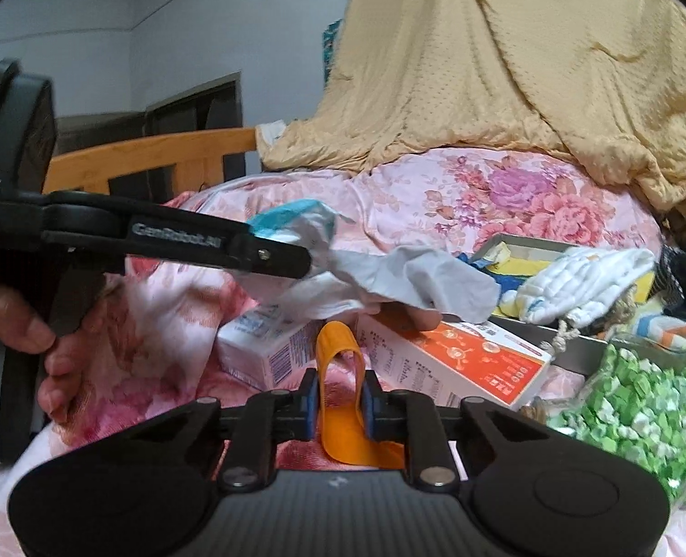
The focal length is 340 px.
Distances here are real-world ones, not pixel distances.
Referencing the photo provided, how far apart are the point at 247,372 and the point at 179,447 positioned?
0.540 ft

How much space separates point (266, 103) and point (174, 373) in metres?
1.44

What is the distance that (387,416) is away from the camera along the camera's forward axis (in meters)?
0.09

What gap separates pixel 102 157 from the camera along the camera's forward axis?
0.40m

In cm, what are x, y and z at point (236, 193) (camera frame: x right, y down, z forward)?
(-10.5, -8.5, 31.6)

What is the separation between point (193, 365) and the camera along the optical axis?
0.19 meters

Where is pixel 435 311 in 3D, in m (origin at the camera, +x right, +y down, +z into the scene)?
(0.057, 0.020, 0.203)

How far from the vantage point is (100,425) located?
13.4 centimetres

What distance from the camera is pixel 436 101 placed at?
27.61 inches

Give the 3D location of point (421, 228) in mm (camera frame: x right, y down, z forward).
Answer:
(122, -79, 518)

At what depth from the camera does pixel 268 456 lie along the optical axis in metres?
0.06

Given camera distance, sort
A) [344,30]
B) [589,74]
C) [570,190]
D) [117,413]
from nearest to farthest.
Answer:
1. [117,413]
2. [570,190]
3. [589,74]
4. [344,30]

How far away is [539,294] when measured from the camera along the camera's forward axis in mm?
248

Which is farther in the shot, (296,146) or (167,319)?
(296,146)

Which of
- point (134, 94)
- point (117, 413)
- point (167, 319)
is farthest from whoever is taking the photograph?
point (134, 94)

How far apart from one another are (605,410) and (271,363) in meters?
0.21

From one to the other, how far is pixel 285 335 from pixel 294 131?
0.65 m

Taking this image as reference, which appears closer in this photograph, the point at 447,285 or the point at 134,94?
the point at 447,285

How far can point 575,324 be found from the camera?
20.3cm

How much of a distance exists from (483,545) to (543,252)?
463 mm

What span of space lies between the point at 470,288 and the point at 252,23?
163.6cm

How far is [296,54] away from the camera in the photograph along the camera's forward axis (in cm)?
118.5

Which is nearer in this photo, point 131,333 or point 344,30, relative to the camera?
point 131,333
